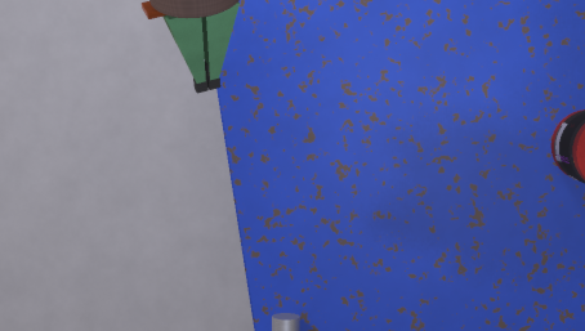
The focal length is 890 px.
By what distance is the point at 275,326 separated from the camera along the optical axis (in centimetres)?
85.7

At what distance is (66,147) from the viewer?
6.014ft

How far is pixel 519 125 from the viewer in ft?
2.77

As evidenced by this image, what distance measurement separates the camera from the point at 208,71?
73.9 cm

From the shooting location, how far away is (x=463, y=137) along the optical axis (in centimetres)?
84.9

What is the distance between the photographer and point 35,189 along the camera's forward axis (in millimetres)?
1846

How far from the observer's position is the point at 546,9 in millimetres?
832
